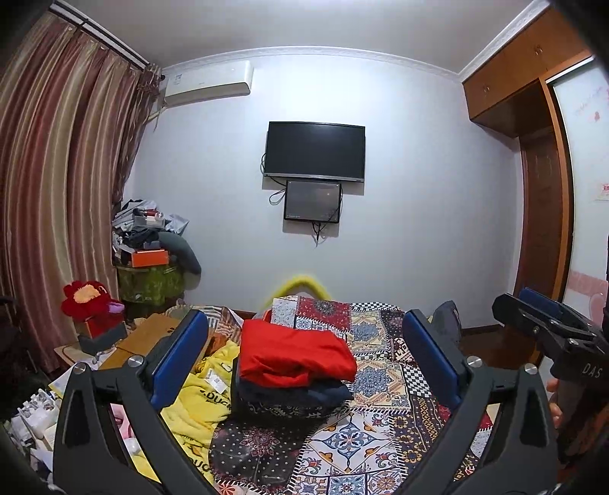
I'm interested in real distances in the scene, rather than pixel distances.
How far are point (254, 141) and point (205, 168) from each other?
0.452m

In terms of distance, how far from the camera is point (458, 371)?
0.204ft

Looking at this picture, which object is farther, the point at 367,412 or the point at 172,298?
the point at 172,298

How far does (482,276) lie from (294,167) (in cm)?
193.4

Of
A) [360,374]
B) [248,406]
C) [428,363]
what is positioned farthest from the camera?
[360,374]

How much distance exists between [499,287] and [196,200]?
2945mm

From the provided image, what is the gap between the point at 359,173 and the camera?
62.92 inches

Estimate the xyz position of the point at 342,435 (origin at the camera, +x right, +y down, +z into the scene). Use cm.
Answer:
(8.3, 41.5, 38.2)

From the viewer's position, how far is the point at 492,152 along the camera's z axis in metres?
1.554

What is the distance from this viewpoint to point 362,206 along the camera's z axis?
1687mm

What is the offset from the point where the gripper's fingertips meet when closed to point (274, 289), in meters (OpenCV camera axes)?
(-0.237, 0.310, 1.665)

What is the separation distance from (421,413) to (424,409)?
23 mm

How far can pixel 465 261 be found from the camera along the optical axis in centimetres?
169.3

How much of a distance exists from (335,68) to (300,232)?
4.752 feet

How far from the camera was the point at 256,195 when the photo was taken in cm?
171.3

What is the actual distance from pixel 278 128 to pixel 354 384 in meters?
1.662

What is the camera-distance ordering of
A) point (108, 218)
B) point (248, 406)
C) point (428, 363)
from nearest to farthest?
point (428, 363) → point (248, 406) → point (108, 218)

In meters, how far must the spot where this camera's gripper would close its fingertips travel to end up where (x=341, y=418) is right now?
0.499

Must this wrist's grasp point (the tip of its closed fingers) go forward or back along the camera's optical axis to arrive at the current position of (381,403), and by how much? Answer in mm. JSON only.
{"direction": "forward", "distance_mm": 343}

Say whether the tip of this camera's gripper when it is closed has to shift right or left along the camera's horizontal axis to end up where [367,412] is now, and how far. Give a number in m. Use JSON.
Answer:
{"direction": "right", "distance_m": 0.154}

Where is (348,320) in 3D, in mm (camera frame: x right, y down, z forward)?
(193, 333, 989)

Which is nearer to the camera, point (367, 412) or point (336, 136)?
point (367, 412)

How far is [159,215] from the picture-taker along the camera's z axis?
1540 mm

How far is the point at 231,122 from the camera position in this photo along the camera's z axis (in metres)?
1.650

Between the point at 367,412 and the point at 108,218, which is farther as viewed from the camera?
the point at 108,218

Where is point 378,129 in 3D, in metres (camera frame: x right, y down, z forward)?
(0.576, -0.910, 1.605)

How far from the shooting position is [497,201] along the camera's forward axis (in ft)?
5.279
